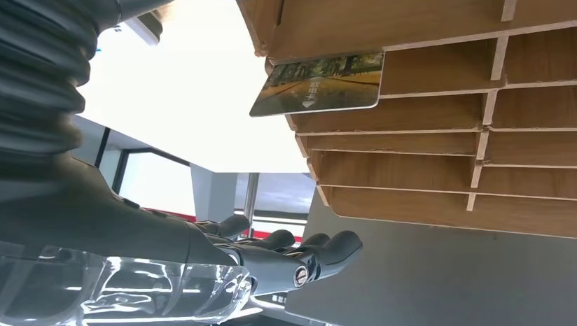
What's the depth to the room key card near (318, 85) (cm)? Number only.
12.2

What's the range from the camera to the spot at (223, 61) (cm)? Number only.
30.2

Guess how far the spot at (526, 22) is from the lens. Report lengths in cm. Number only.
10.4

